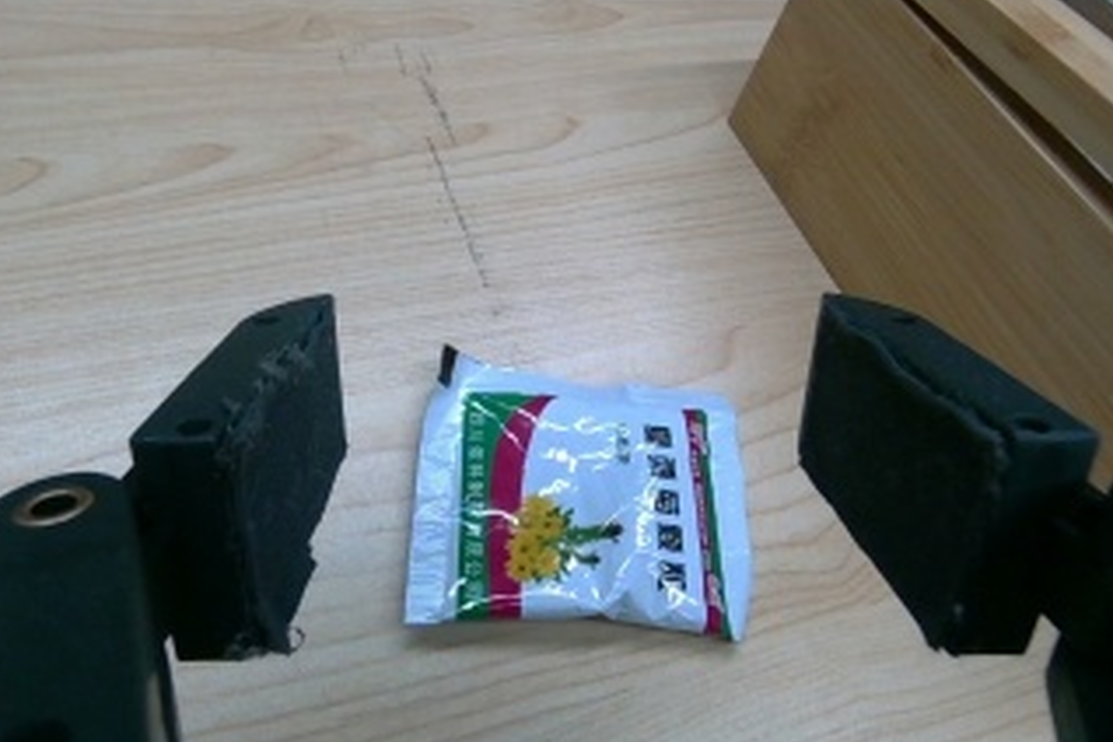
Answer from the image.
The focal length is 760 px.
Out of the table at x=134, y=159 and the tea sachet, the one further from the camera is the table.
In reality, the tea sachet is 8.1 cm wide.
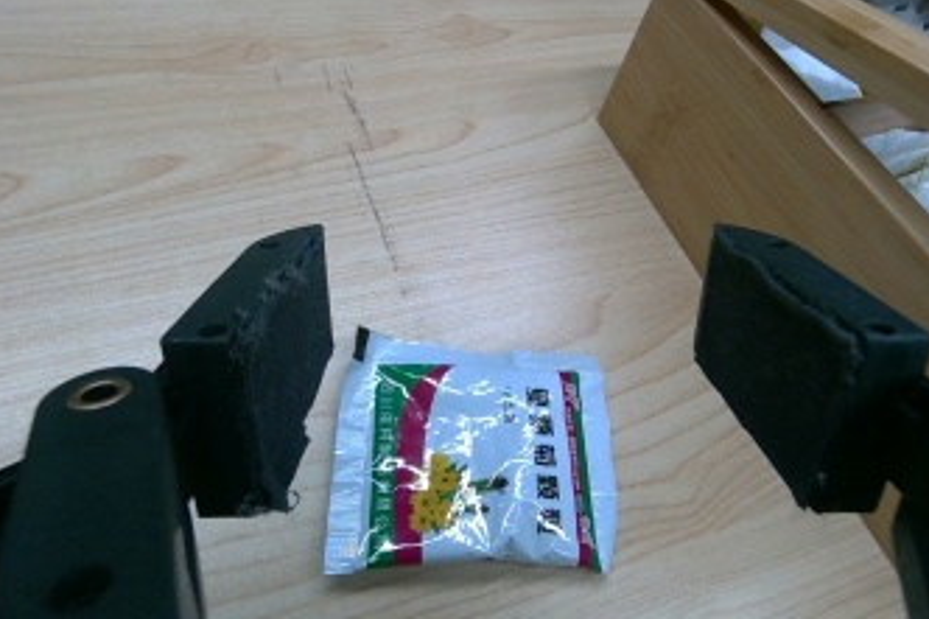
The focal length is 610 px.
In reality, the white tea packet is 8.2 cm wide.
